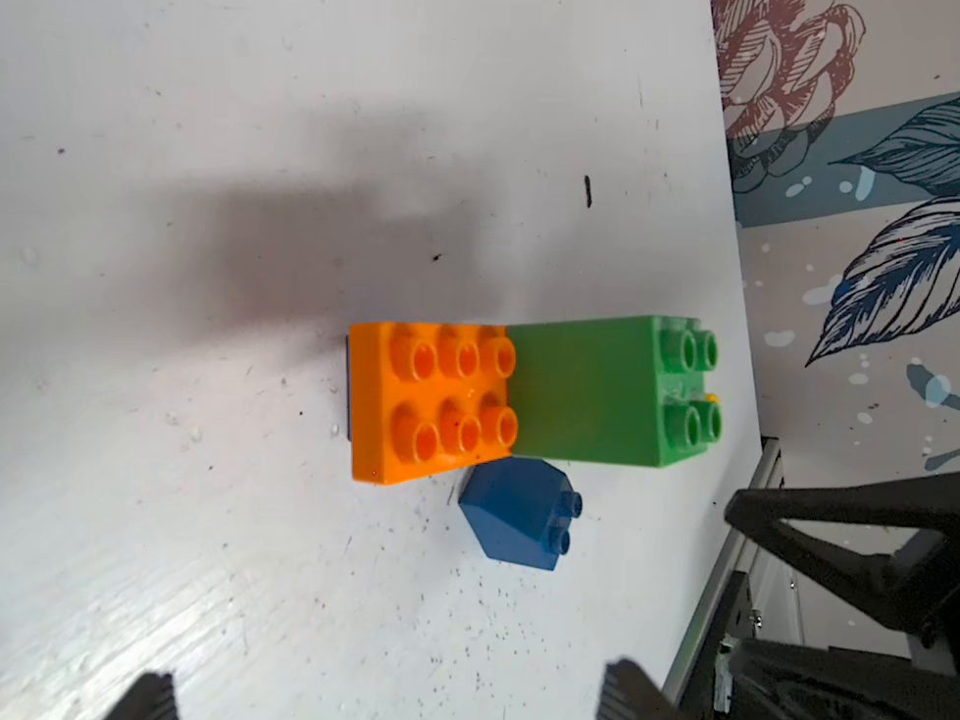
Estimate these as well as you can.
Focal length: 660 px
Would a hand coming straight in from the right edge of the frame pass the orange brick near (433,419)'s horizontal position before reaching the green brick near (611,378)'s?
no

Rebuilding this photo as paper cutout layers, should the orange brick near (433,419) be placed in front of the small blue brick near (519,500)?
yes

